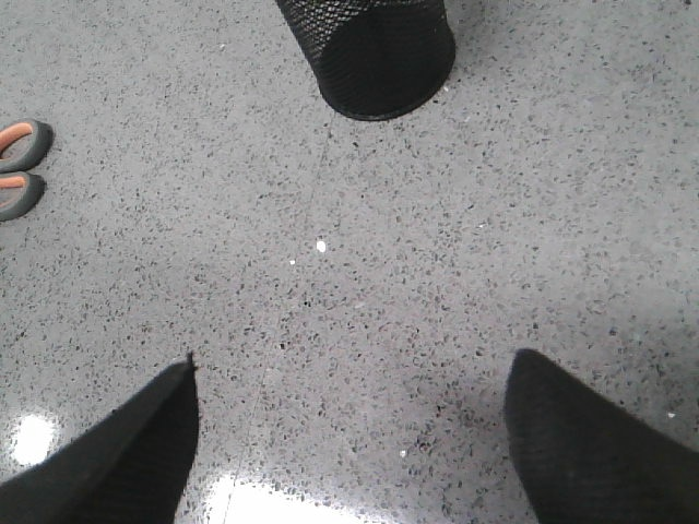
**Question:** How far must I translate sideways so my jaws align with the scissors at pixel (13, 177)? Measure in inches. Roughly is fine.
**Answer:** 9 inches to the left

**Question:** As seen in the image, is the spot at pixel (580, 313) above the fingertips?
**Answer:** yes

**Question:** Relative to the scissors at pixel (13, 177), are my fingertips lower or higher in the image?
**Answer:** lower

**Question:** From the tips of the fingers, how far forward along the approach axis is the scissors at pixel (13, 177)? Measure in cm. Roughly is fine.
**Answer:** 26 centimeters

